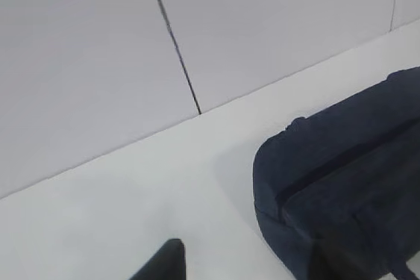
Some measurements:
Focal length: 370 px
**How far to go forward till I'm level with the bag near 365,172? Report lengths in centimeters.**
Estimated 19.3 cm.

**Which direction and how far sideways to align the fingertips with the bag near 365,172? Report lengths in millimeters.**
105 mm to the right to line up with the bag near 365,172.

